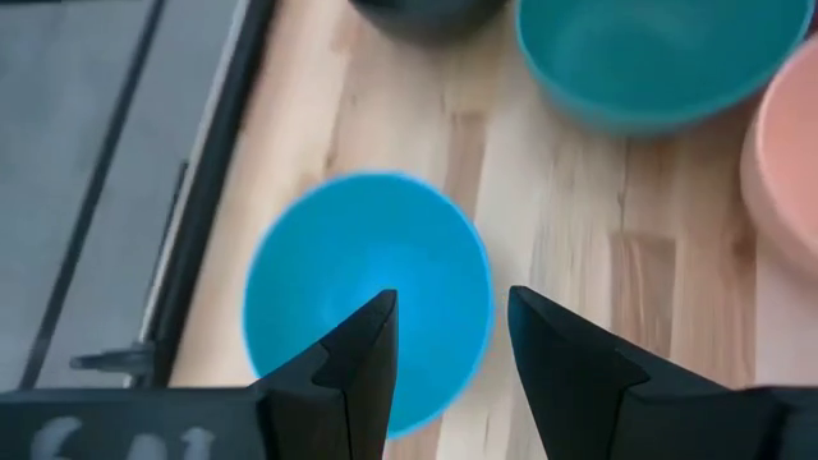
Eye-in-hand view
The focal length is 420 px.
If you want to line up with the pink bowl at (x=780, y=160), is it a left or a right move?
=> right
In a straight line, how far is the black bowl at (x=424, y=21) from the fingertips?
=> roughly 0.231 m
tcp to the pink bowl at (x=780, y=160) along the approach axis, how far
=> roughly 0.161 m
How far off is the blue plastic bowl at (x=373, y=235) from whoever took this picture?
=> roughly 0.290 m
Is the blue plastic bowl at (x=373, y=235) located on the left relative to the gripper in this image? Return a boolean.
=> true
Based on the hand-eye camera, up or down to aim at the pink bowl at (x=780, y=160)?
=> up
